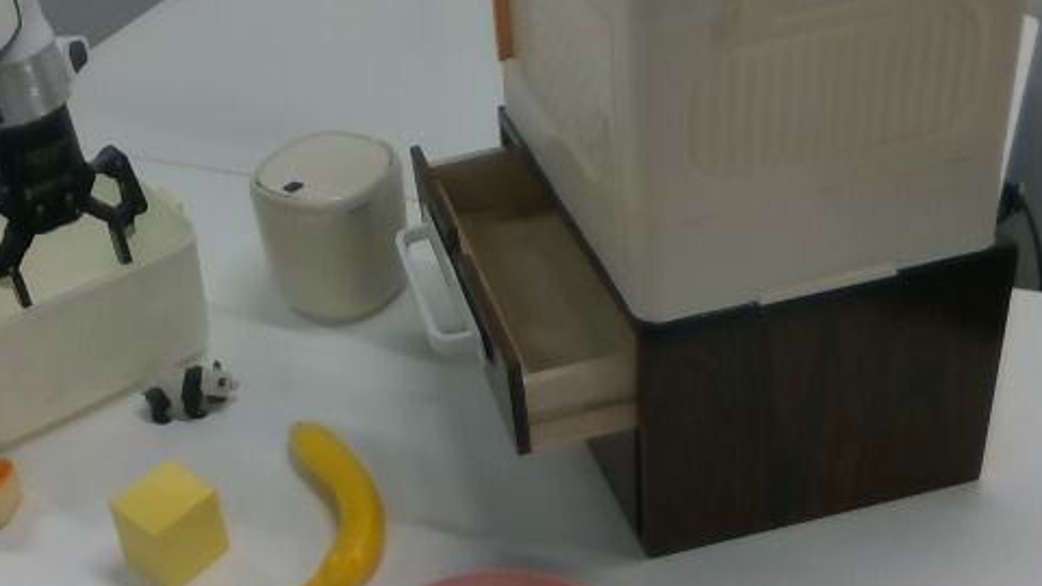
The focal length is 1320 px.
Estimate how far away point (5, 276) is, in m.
1.084
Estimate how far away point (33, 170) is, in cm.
103.2
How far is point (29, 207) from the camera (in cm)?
106.6
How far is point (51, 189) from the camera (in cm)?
107.3
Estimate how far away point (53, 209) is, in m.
1.080
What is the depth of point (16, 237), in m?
1.071
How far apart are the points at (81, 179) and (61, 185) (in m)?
0.017
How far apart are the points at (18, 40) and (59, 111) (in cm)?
7.9
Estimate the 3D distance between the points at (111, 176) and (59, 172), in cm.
6.2
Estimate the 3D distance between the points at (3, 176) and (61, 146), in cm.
5.2
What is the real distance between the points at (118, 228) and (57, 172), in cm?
9.7
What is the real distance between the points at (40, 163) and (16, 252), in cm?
8.7
